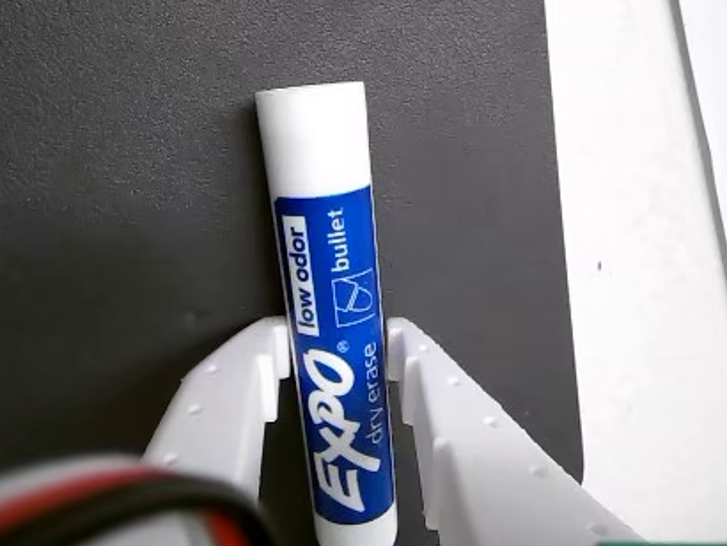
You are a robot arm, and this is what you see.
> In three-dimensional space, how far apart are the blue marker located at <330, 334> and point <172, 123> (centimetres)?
Roughly 5.6 cm.
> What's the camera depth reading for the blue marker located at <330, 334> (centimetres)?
Roughly 13.4 cm.
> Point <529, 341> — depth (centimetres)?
Roughly 17.2 cm.
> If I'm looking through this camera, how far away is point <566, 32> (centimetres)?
Roughly 15.1 cm.
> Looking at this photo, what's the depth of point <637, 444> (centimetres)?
Roughly 19.6 cm.
